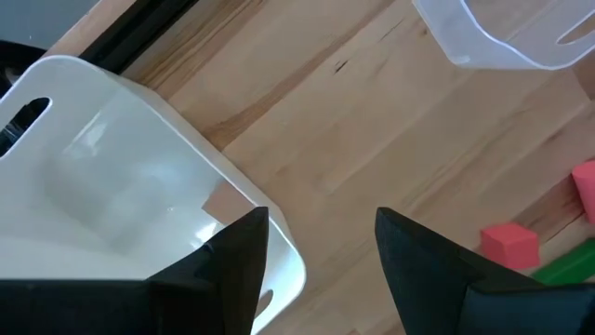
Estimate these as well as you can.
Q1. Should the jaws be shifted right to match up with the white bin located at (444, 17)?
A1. Yes.

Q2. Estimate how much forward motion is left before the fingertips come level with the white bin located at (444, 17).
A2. 17.0 cm.

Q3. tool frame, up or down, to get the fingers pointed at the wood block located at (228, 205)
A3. Down.

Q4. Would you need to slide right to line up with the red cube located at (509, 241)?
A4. Yes.

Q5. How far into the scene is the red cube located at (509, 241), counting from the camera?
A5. 25.8 cm.

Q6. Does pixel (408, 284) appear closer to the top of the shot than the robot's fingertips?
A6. No.

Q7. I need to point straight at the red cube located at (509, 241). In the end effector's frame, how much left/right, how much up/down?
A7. Right by 17.1 cm, down by 9.0 cm.

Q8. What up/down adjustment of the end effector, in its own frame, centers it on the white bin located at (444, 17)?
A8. Up by 8.9 cm.

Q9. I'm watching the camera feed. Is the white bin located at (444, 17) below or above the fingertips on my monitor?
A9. Above.

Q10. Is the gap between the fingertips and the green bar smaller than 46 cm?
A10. Yes.

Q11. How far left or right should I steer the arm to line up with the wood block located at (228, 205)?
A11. Left by 6.6 cm.

